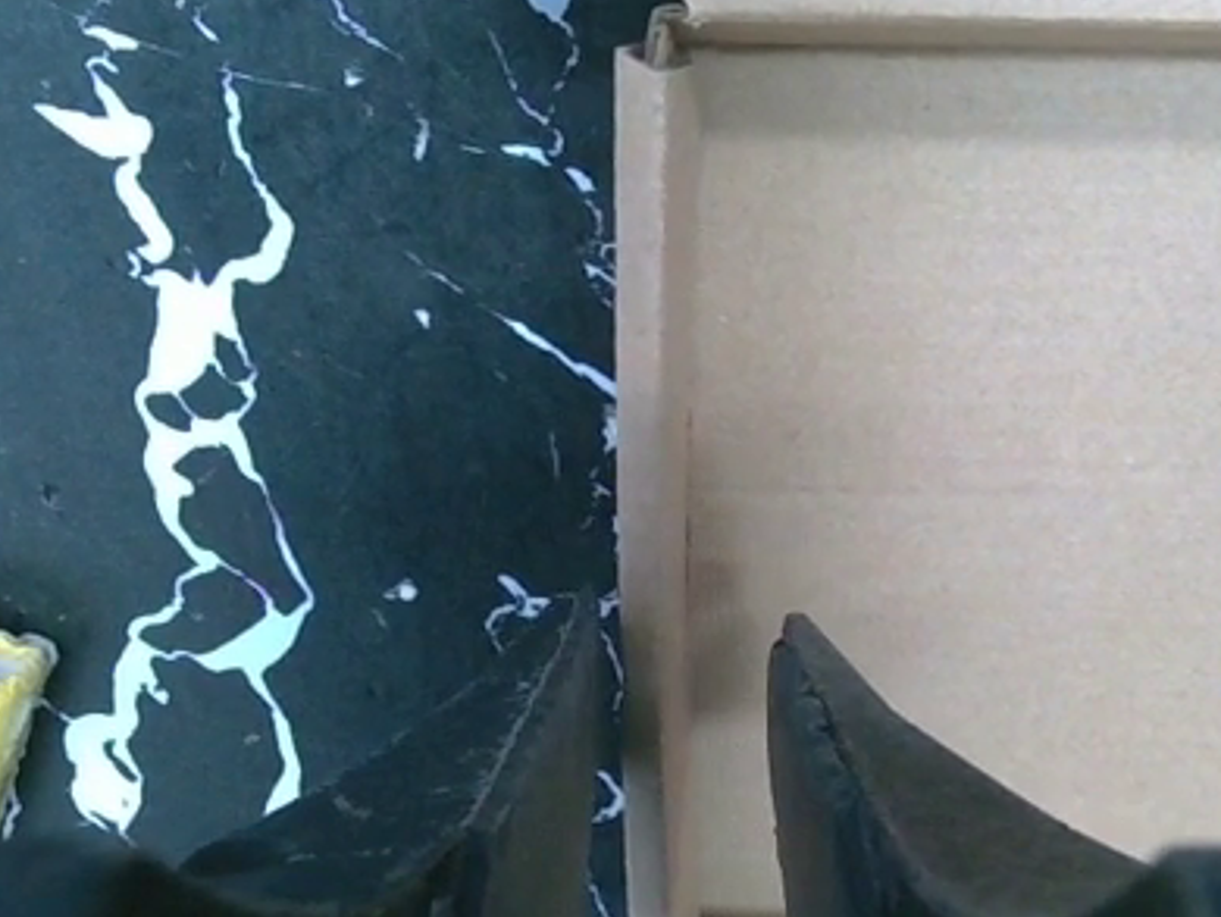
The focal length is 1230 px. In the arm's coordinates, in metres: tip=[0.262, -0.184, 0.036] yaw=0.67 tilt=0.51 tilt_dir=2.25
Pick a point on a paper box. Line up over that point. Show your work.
Paper box: pixel (1125, 442)
Where the gripper would land: (679, 629)
Offset right in the image ≈ 0.057 m
Offset up in the image ≈ 0.019 m
Image right, in the arm's axes = (cos(yaw), sin(yaw)) = (cos(0.67), sin(0.67)) = (0.784, 0.621)
Image up, in the arm's axes = (-sin(yaw), cos(yaw)) = (-0.621, 0.784)
Move = offset right × image right + offset up × image up = 0.057 × (0.784, 0.621) + 0.019 × (-0.621, 0.784) = (0.033, 0.050) m
Goal = tip + move = (0.262, -0.184) + (0.033, 0.050) = (0.295, -0.134) m
Distance to move = √(0.033² + 0.050²) = 0.060 m
Lined up before the move (within 0.02 m)? 0.060 ≥ 0.02, so no
